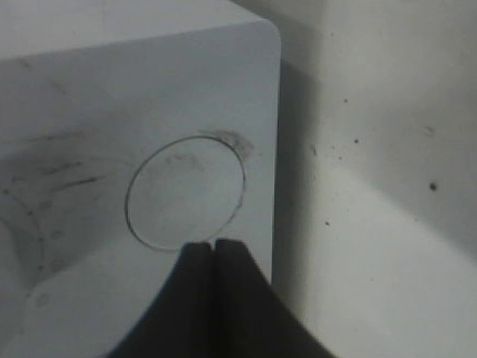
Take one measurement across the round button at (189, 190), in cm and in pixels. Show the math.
Real size ≈ 3.6 cm
Opposite edges: (125, 212), (245, 172)
Apparent size = √((245 - 125)² + (212 - 172)²) = 126 px
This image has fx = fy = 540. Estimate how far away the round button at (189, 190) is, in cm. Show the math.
Depth = focal length · real size / apparent size = 540 · 3.6 / 126 = 15.4 cm
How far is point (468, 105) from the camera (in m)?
0.114
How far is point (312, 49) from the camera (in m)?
0.160
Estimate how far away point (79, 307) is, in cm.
14.7
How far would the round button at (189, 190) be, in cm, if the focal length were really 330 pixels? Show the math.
Depth = focal length · real size / apparent size = 330 · 3.6 / 126 = 9.4 cm
